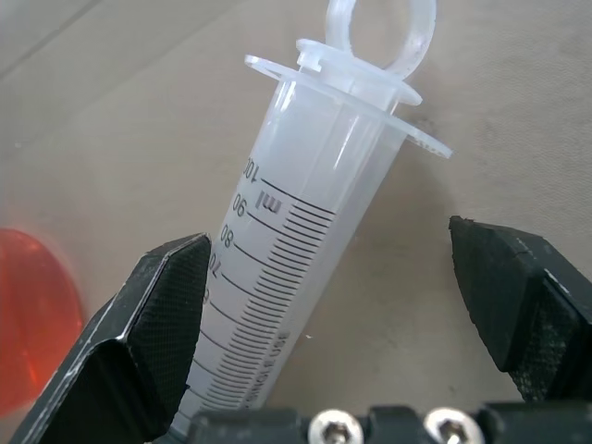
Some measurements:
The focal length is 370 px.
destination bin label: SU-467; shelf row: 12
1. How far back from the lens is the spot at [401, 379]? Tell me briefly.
The spot at [401, 379] sits about 104 mm away.
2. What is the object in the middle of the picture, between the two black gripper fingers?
A large plastic syringe
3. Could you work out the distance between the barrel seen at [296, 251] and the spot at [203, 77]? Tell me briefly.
Straight line: 73 mm.
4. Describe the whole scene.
A clear plastic syringe with black markings lies on a plain greyish-beige surface, between the black fingers of a gripper. Part of a translucent red-orange object shows at the left edge. Two metal screw heads on the gripper are visible at the bottom.
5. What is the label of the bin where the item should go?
SU-467
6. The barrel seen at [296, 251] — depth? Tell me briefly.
Close to 90 mm.
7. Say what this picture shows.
A close view from a gripper shows a marked plastic syringe lying on a plain surface, with part of a red-orange object off to the left.
